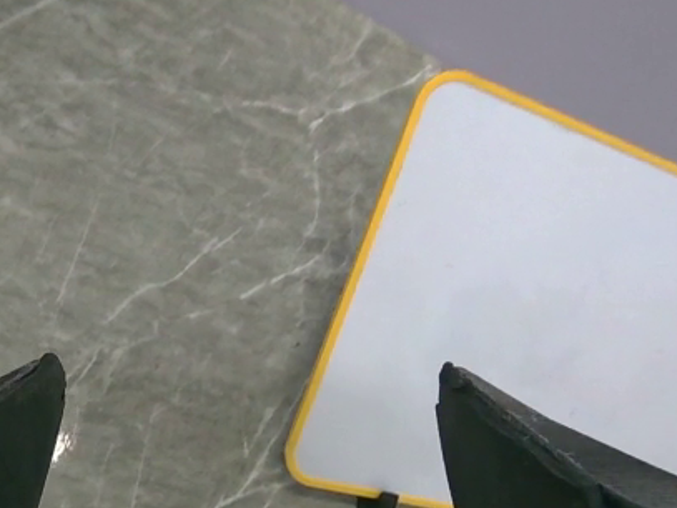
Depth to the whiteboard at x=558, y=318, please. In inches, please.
About 18.1in.
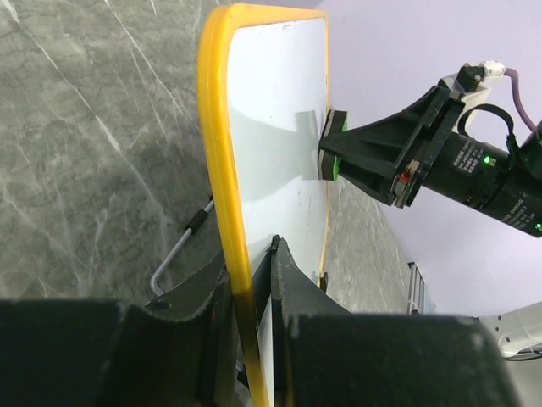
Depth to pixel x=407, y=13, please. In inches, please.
About 28.2in.
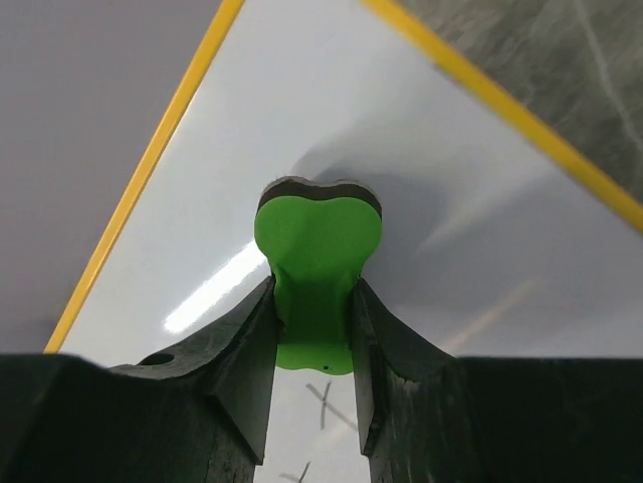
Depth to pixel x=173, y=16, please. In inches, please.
About 11.2in.
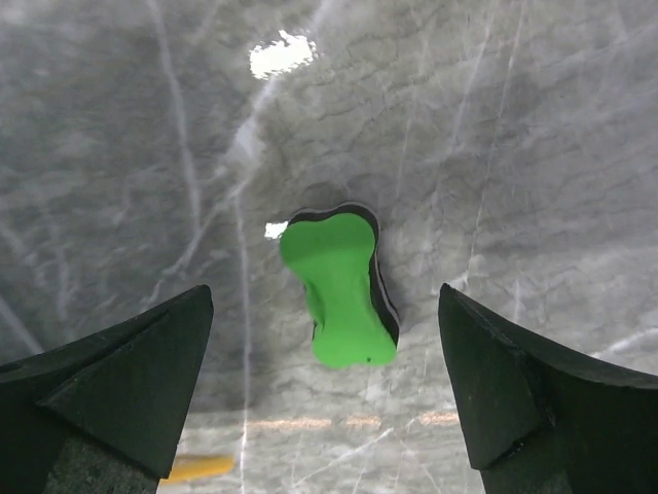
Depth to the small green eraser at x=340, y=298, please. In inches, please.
About 6.4in.
